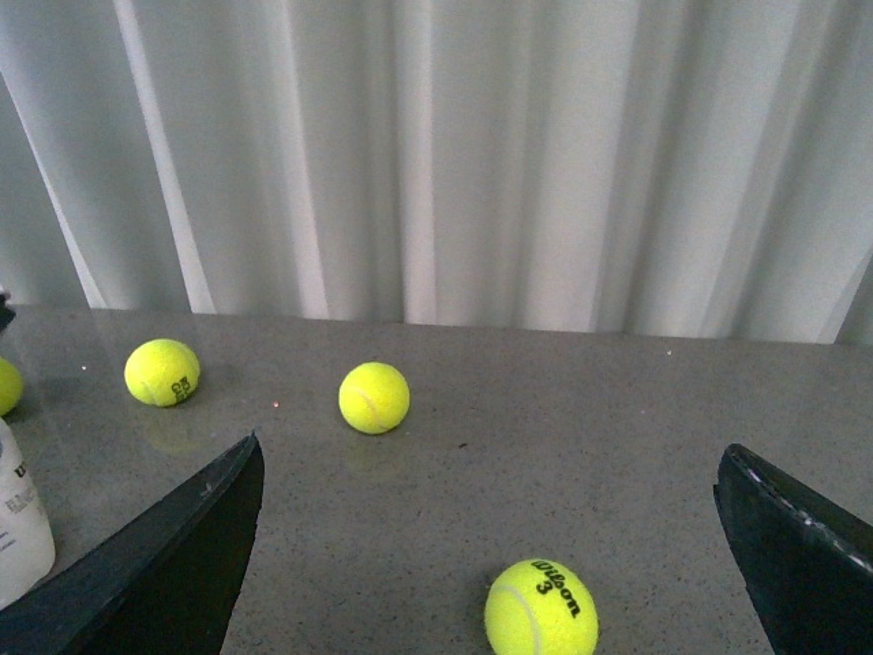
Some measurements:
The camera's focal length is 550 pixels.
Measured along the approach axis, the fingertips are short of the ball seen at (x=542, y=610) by 10.7 cm.
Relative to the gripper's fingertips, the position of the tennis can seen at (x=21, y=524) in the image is lower.
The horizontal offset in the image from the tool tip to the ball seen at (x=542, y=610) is 5.0 cm to the right.
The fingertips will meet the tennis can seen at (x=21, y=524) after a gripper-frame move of 28.6 cm to the left, 22.0 cm down and 17.0 cm forward.
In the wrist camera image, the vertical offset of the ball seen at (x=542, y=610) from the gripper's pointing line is 21.3 cm down.
